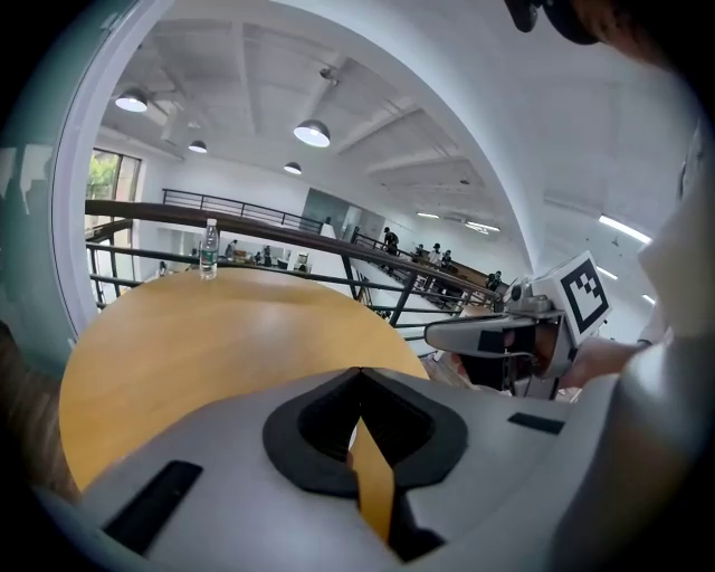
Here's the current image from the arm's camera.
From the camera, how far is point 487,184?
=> Maybe 150.3 cm.
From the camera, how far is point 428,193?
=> Maybe 550.1 cm.
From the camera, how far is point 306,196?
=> Maybe 564.0 cm.
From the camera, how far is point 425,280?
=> Maybe 476.0 cm.
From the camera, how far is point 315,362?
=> Maybe 38.7 cm.
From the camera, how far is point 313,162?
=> Maybe 496.7 cm.
